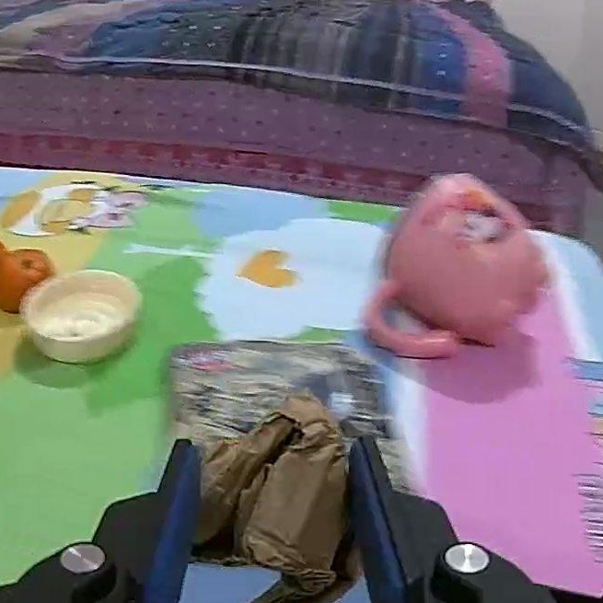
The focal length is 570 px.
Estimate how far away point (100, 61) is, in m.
1.036
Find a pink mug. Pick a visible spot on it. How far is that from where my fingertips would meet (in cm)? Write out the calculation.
Where the fingertips would meet: at (275, 460), depth ≈ 12.9 cm
Pink mug: at (465, 262), depth ≈ 26.5 cm
Forward = object depth - fingertip depth = 26.5 - 12.9 = 13.6 cm
Right of the fingertips ≈ 9.4 cm
Down from the fingertips ≈ -5.7 cm
Total distance = √(forward² + right² + down²) = √(13.6² + 9.4² + (-5.7)²) = 17.5 cm
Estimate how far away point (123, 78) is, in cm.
103.8
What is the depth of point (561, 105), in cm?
89.4
